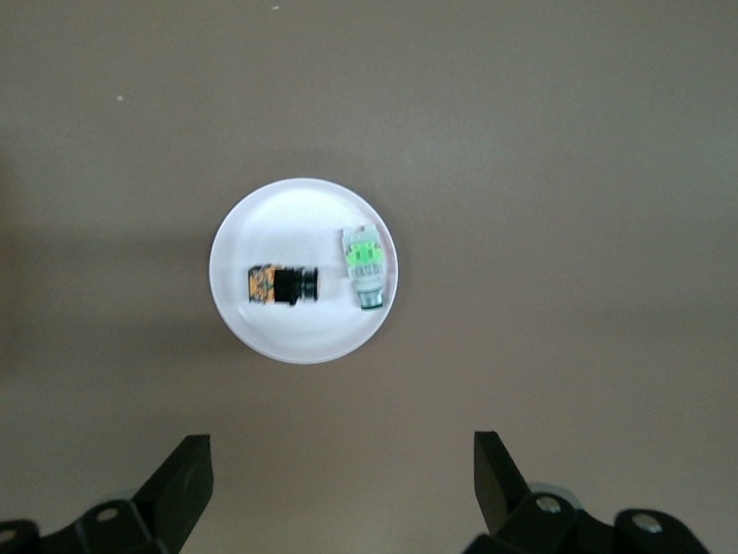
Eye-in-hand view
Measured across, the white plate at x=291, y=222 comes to 18.3 cm.
